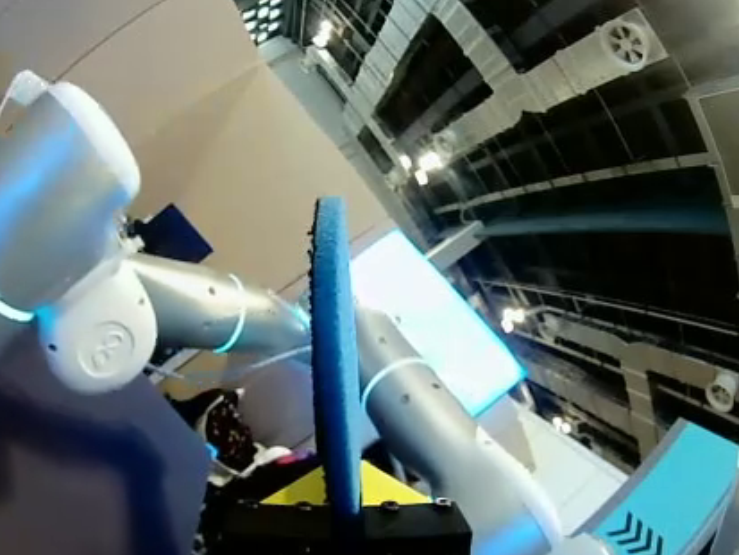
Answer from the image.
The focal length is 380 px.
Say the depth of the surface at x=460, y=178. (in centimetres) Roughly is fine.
865
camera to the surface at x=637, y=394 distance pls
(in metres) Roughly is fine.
6.14
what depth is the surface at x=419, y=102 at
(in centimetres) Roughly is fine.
798
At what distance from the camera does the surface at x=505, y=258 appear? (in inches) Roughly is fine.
350
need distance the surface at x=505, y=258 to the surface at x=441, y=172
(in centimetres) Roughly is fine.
261
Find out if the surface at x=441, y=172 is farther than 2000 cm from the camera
no
